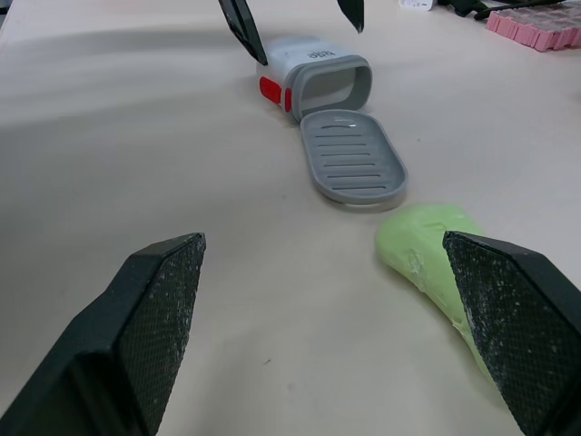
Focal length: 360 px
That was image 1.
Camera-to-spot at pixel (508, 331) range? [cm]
7.4 centimetres
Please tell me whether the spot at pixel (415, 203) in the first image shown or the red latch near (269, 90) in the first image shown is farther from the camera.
The red latch near (269, 90) in the first image shown
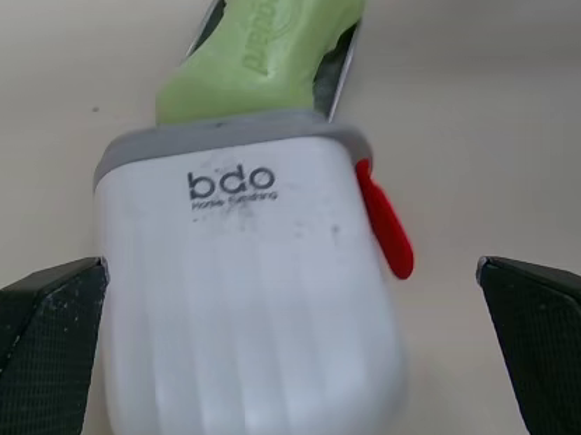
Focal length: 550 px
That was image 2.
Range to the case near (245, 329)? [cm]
10.3 centimetres
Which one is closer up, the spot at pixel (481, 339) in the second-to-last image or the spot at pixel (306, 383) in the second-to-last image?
The spot at pixel (481, 339) in the second-to-last image
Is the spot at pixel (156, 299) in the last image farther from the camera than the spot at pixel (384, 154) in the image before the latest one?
No
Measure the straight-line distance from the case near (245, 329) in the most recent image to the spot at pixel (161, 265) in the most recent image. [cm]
2.2 centimetres
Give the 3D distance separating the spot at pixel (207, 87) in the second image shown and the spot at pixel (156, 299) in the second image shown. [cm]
6.5 centimetres
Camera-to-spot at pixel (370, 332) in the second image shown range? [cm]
10.5 centimetres
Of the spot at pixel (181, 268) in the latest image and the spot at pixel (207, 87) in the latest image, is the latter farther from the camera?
Yes
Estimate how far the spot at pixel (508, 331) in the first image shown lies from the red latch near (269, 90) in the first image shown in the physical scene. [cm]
23.6 centimetres
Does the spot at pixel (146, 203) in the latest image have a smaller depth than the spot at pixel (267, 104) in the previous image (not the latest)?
Yes
